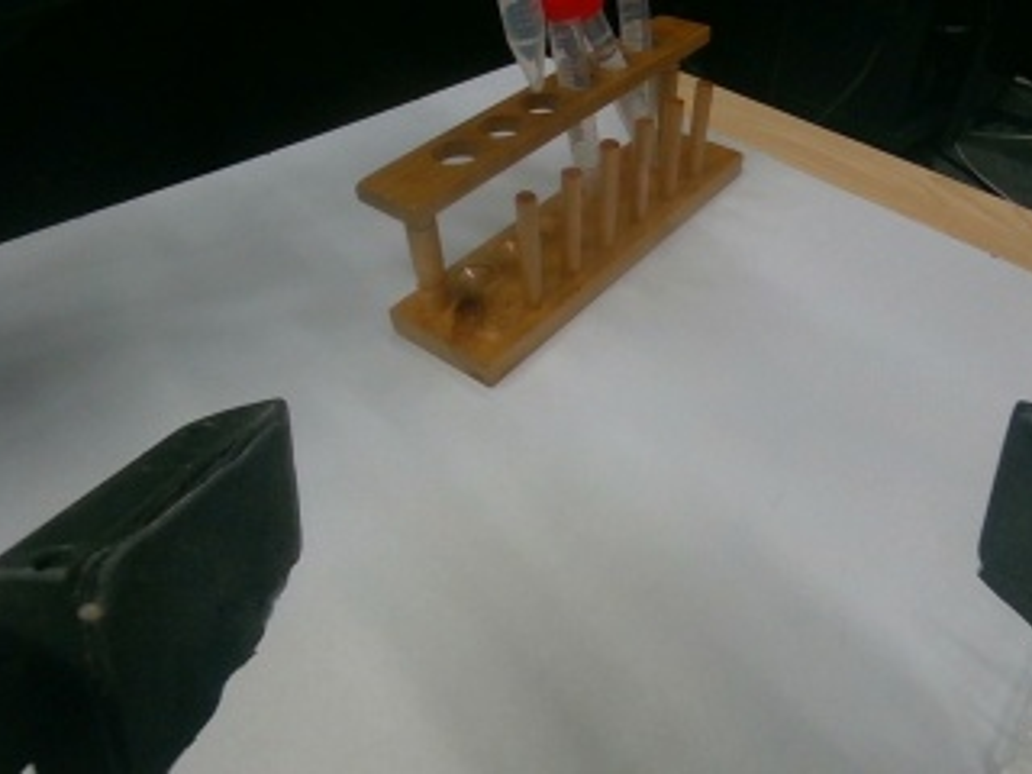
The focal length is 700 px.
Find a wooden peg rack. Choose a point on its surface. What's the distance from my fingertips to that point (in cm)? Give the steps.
Where the fingertips would meet: at (621, 427), depth ≈ 11.2 cm
Wooden peg rack: at (488, 304), depth ≈ 34.5 cm
Ahead = object depth − fingertip depth = 34.5 − 11.2 = 23.3 cm
Right of the fingertips ≈ -4.7 cm
Down from the fingertips ≈ -4.6 cm
Straight-line distance = √(ahead² + right² + down²) = √(23.3² + (-4.7)² + (-4.6)²) = 24.2 cm
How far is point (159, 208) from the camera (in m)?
0.45
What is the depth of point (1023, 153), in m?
1.66
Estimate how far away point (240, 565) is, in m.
0.07
